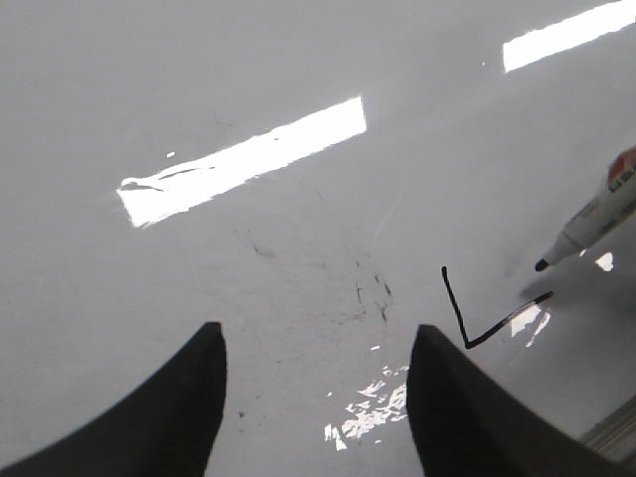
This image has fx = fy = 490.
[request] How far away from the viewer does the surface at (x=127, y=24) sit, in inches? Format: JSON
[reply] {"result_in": 10.1}
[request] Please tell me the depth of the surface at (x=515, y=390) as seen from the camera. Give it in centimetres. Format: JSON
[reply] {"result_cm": 24.0}
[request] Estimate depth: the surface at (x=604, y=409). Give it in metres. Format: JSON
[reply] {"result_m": 0.246}
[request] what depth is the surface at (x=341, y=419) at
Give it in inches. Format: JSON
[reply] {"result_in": 8.6}
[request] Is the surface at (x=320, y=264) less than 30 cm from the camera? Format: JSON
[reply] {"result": true}
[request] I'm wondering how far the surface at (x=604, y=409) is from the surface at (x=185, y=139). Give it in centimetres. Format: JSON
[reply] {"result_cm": 24.8}
